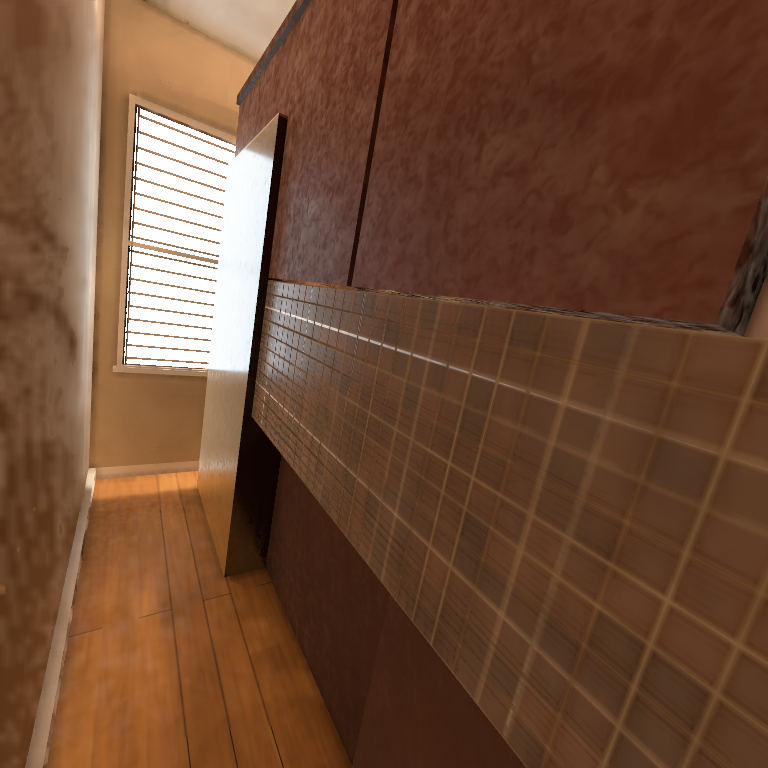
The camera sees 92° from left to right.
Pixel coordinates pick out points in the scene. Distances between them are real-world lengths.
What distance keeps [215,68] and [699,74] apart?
2.96 m

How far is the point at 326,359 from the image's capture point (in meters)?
1.16

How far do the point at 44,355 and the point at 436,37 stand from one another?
4.141 ft

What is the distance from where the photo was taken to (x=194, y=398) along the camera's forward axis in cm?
282.5

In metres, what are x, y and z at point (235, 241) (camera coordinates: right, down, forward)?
(-0.843, -0.809, 2.082)

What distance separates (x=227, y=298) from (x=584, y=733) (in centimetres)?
229.9

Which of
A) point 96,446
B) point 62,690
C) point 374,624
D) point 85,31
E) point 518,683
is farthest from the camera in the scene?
point 96,446

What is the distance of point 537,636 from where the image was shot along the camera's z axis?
0.54 meters

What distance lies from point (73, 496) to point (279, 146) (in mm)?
1919

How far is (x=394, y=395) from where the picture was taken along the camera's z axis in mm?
856

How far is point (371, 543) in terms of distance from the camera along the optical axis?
907 mm

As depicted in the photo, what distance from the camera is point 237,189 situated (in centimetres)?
209.7

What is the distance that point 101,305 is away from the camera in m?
2.37

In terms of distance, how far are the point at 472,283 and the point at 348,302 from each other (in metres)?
0.47

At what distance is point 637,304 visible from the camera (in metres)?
0.45

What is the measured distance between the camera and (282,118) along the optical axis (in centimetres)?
154.6

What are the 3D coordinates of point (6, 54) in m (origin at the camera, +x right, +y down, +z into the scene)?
(-0.631, -0.550, 0.613)

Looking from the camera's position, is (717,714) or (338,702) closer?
(717,714)

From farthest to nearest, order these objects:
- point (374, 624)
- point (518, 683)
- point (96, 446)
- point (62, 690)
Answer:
1. point (96, 446)
2. point (62, 690)
3. point (374, 624)
4. point (518, 683)

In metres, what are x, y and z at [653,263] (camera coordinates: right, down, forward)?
(0.325, -0.145, 0.442)

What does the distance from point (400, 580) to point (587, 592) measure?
0.43 meters

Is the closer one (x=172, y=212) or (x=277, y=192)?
(x=277, y=192)

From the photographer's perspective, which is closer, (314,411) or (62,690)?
(314,411)
